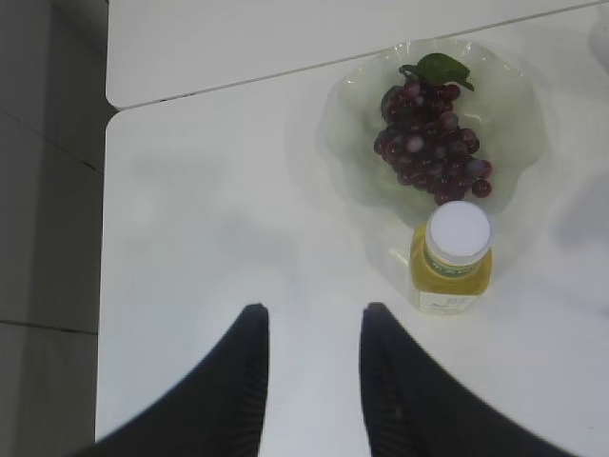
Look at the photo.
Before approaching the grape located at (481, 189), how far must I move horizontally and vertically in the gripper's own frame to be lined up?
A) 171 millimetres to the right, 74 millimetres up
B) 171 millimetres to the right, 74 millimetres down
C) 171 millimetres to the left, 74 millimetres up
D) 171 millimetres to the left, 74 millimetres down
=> B)
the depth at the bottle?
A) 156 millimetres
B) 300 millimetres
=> B)
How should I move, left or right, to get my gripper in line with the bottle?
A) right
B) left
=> A)
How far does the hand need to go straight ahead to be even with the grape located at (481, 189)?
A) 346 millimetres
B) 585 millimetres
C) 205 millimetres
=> A)
